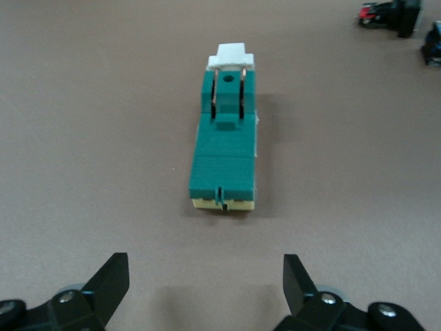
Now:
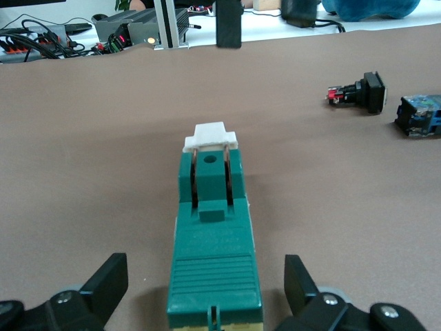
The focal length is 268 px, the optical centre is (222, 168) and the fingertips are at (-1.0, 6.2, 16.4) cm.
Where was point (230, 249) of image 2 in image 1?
[236, 151]
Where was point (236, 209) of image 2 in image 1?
[245, 122]
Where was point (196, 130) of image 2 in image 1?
[219, 50]
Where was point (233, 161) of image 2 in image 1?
[248, 81]
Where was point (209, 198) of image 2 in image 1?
[224, 112]
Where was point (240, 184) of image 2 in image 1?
[252, 102]
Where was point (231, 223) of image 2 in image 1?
[240, 133]
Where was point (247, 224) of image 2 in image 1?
[252, 134]
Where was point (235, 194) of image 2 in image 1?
[246, 110]
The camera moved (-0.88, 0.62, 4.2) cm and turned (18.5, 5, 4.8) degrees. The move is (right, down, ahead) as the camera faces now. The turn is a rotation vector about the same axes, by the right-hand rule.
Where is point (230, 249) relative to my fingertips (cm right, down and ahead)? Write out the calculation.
In image 1: (236, 151)
Lens distortion: small
With the camera's turn undone = (236, 151) rotated by (-18.5, -5, -4.8) degrees = (215, 239)
Disparity in x = 215 - 230 = -15 px
Pixels from centre = 215 - 222 = -7 px
Depth = (focal length * move right - pixels from centre * move ahead) / disparity = (268 * (-0.88) - (-7) * 4.2) / (-15) = (-235.84 - (-29.4)) / (-15) = -206.44 / (-15) = 13.8 cm
Right of the camera = (x - centre x) * depth / focal length = (230 - 222) * 13.8 / 268 = 0.4 cm
Down from the camera = (y - centre y) * depth / focal length = (249 - 168) * 13.8 / 268 = 4.2 cm
From the fingertips = (right, down, depth) - fingertips = (0.4, 4.2, 13.8) - (-1.0, 6.2, 16.4) = (1.4, -2.0, -2.6) cm
Between the fingers? no
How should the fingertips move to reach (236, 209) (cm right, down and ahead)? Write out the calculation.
In image 1: (245, 122)
Lens distortion: small
With the camera's turn undone = (245, 122) rotated by (-18.5, -5, -4.8) degrees = (221, 208)
Disparity in x = 221 - 236 = -15 px
Pixels from centre = 221 - 222 = -1 px
Depth = (focal length * move right - pixels from centre * move ahead) / disparity = (268 * (-0.88) - (-1) * 4.2) / (-15) = (-235.84 - (-4.2)) / (-15) = -231.64 / (-15) = 15.4 cm
Right of the camera = (x - centre x) * depth / focal length = (236 - 222) * 15.4 / 268 = 0.8 cm
Down from the camera = (y - centre y) * depth / focal length = (209 - 168) * 15.4 / 268 = 2.4 cm
From the fingertips = (right, down, depth) - fingertips = (0.8, 2.4, 15.4) - (-1.0, 6.2, 16.4) = (1.8, -3.8, -1.0) cm
Between the fingers? no
